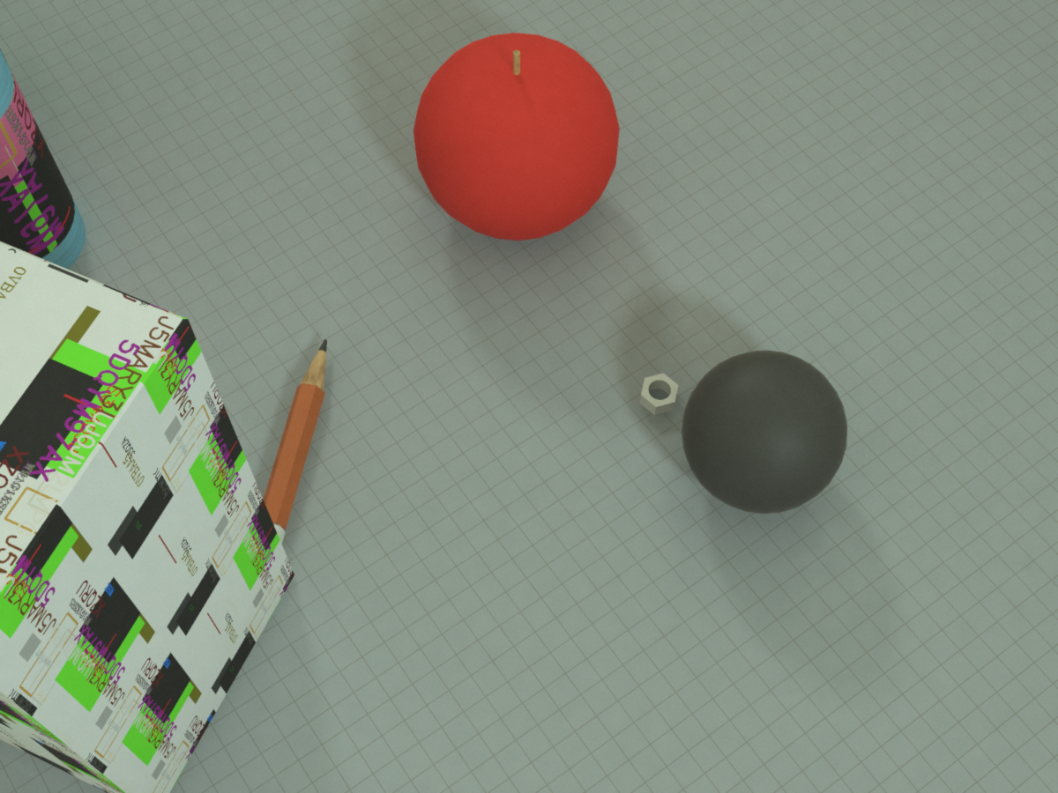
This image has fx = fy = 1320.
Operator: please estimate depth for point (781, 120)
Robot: Looking through the camera, point (781, 120) is about 563 millimeters away.
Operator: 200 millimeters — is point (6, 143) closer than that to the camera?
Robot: No.
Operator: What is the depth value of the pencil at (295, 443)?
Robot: Seen from the camera, the pencil at (295, 443) lies at a depth of 477 millimeters.
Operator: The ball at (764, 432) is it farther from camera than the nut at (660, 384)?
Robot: No.
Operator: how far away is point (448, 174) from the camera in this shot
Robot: Point (448, 174) sits 487 millimeters from the camera.
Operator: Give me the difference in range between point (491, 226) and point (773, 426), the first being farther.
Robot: Compared with point (773, 426), point (491, 226) is farther from the lens by 66 millimeters.
